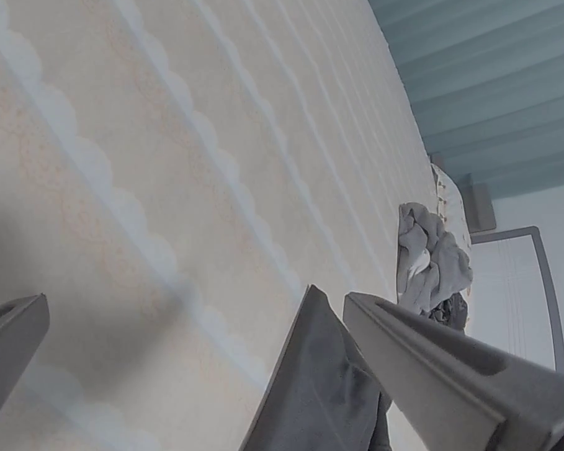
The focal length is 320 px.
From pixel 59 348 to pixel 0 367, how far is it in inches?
2.21

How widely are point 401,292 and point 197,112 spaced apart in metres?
0.499

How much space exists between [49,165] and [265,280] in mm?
165

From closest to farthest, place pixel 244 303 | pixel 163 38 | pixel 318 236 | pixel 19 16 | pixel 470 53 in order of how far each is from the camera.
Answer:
pixel 19 16, pixel 163 38, pixel 244 303, pixel 318 236, pixel 470 53

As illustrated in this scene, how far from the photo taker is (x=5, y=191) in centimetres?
9.1

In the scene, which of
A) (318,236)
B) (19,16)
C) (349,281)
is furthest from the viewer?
(349,281)

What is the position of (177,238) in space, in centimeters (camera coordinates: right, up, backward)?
(-5.5, -0.8, -16.7)

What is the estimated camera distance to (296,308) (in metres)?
0.272

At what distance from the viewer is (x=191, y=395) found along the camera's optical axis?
16.9cm

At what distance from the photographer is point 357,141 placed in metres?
0.469

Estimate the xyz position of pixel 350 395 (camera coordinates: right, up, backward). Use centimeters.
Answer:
(7.5, -17.3, -32.9)

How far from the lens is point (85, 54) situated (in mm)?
119

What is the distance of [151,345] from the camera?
0.487 feet

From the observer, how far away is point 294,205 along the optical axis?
280 millimetres

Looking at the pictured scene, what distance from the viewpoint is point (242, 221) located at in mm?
217

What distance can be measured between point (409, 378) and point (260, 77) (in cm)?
24.4

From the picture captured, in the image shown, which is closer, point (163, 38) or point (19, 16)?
point (19, 16)

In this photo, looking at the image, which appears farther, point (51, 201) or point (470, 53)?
point (470, 53)

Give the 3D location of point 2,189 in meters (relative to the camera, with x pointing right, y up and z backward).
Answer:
(-0.102, 0.008, -0.090)

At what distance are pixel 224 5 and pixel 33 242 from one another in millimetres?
232

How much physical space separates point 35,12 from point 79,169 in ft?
0.258

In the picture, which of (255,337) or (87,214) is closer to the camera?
(87,214)

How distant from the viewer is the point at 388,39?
1326 millimetres
